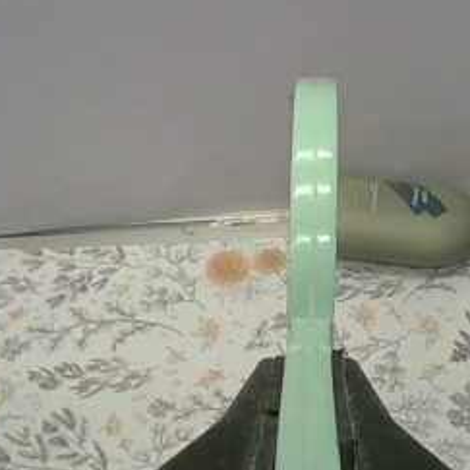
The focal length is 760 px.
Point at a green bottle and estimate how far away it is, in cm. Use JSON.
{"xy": [426, 225], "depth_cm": 66.3}
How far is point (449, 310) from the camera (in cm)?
68.2
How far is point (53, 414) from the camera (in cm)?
62.8
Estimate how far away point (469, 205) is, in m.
0.677
